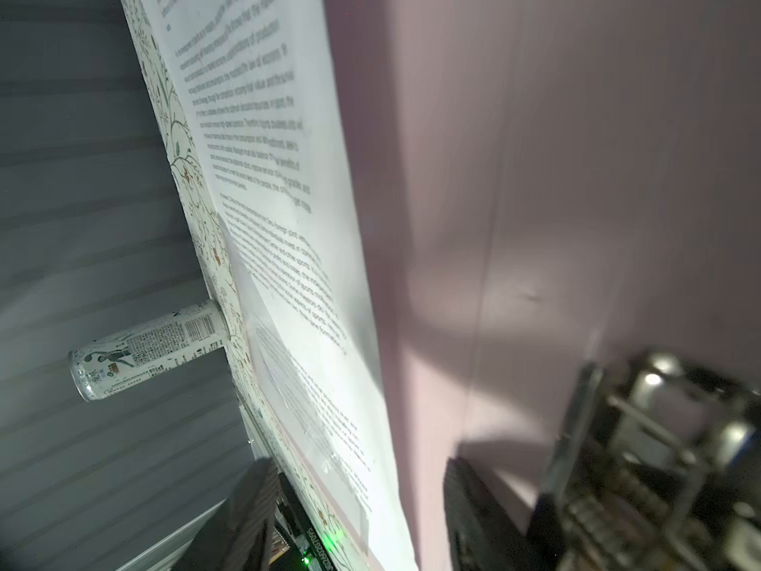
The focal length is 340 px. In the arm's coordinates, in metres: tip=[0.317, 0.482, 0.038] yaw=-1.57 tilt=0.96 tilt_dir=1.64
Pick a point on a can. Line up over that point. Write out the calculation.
Can: at (143, 350)
Going straight down, the gripper lands at: (421, 431)
Error right in the image ≈ -0.308 m
Error up in the image ≈ -0.142 m, after correcting for the viewing angle (in raw pixels, the point is above the landing spot)
Image right, in the arm's axes = (cos(yaw), sin(yaw)) = (cos(-1.57), sin(-1.57)) = (0.001, -1.000)
Image up, in the arm's axes = (-sin(yaw), cos(yaw)) = (1.000, 0.001)
Move = error right × image right + error up × image up = -0.308 × (0.001, -1.000) + (-0.142) × (1.000, 0.001) = (-0.142, 0.308) m
Target = tip + move = (0.317, 0.482) + (-0.142, 0.308) = (0.175, 0.790) m
Distance to move = √((-0.142)² + 0.308²) = 0.339 m
Lined up before moving (within 0.02 m)? 0.339 ≥ 0.02, so no
